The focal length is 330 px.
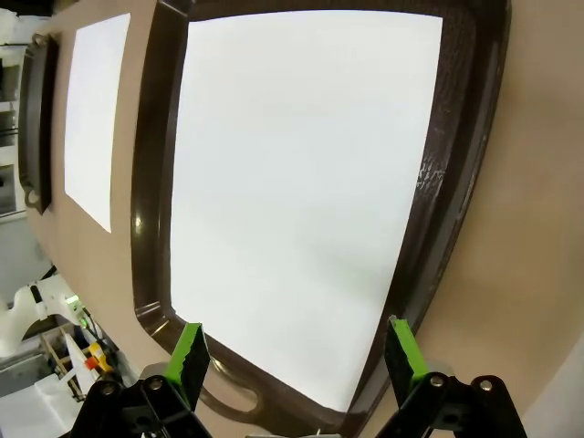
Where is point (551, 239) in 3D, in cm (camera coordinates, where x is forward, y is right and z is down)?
(14.9, 14.9, 0.5)

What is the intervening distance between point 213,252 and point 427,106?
0.725 ft

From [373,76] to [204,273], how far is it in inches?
9.26

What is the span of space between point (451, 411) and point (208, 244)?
0.846 ft

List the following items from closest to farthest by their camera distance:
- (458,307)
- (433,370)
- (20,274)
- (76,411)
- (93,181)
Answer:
1. (433,370)
2. (458,307)
3. (93,181)
4. (76,411)
5. (20,274)

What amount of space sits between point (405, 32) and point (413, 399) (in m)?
0.194

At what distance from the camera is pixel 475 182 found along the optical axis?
0.158 metres

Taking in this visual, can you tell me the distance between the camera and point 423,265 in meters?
0.196

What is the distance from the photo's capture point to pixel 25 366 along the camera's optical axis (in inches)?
108.57

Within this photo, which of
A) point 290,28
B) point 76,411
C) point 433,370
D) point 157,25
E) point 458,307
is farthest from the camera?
point 76,411

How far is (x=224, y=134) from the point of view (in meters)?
0.265

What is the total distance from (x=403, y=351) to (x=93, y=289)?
58.3 centimetres

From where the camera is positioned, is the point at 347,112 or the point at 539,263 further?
the point at 347,112

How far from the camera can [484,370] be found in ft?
0.606

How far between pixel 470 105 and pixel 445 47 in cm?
3.8

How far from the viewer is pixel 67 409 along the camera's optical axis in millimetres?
826

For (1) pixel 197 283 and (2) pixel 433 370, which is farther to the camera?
(1) pixel 197 283

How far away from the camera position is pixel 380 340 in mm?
225

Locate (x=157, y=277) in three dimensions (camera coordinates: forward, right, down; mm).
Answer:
(364, -160, 55)

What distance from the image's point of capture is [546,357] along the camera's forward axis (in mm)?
158

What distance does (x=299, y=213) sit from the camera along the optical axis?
9.51 inches

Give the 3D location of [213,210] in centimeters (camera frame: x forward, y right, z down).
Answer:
(29.2, -7.2, -1.9)

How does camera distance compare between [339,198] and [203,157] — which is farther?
[203,157]
